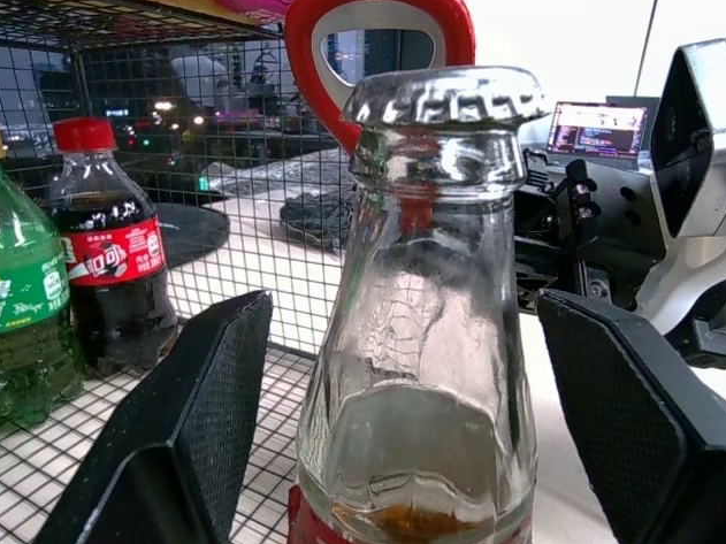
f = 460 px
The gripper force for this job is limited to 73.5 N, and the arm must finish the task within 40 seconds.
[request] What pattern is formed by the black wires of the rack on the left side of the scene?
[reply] The black wires form a grid of small square openings.
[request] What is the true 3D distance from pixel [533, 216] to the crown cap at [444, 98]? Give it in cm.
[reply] 10.5 centimetres
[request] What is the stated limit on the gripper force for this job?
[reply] The gripper force is limited to 73.5 N.
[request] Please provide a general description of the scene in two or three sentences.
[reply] A clear glass bottle stands between two black gripper fingers in the foreground. To the left, plastic drink bottles stand beside a black wire mesh rack, and a red-rimmed object is visible behind the glass bottle. Robotic or mechanical equipment and a lit screen appear in the background on the right.
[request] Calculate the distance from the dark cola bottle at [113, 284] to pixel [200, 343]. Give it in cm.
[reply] 22.6 centimetres
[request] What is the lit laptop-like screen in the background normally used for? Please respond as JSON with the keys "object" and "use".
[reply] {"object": "screen", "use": "displaying text and images from a computer"}
